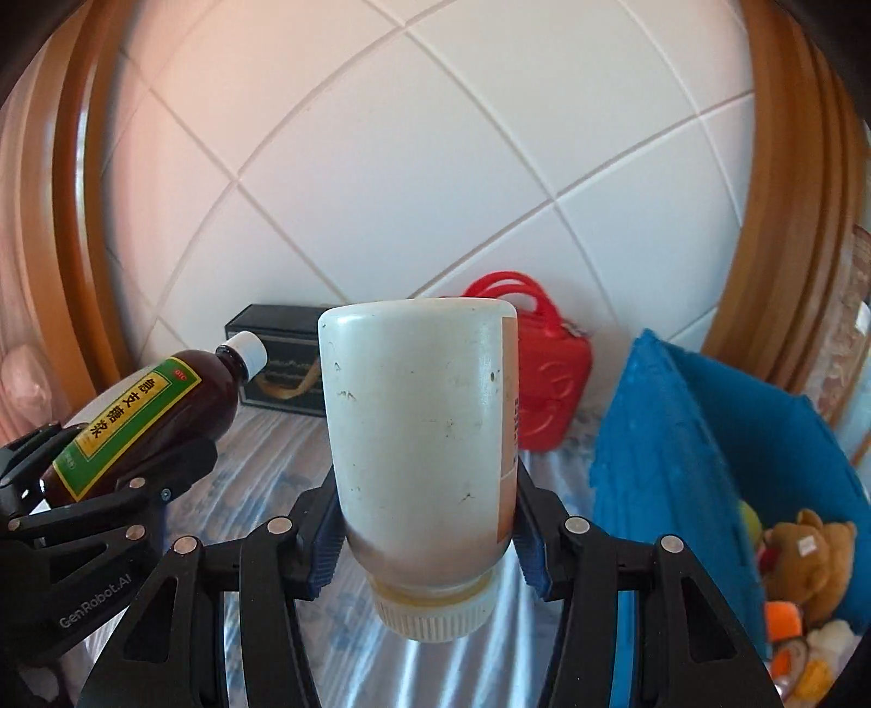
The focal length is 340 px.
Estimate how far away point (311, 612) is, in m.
0.311
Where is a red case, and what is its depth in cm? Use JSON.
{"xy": [554, 355], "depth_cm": 47.4}
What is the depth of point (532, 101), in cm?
40.0
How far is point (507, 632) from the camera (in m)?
0.311
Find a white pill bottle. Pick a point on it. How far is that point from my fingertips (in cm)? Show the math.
Where the fingertips would meet: at (431, 465), depth ≈ 12.9 cm
White pill bottle: at (418, 377), depth ≈ 6.9 cm
Ahead = object depth - fingertip depth = 6.9 - 12.9 = -6.0 cm
Right of the fingertips ≈ -0.3 cm
Down from the fingertips ≈ -3.6 cm
Straight-line distance = sqrt(ahead^2 + right^2 + down^2) = sqrt((-6.0)^2 + (-0.3)^2 + (-3.6)^2) = 7.0 cm
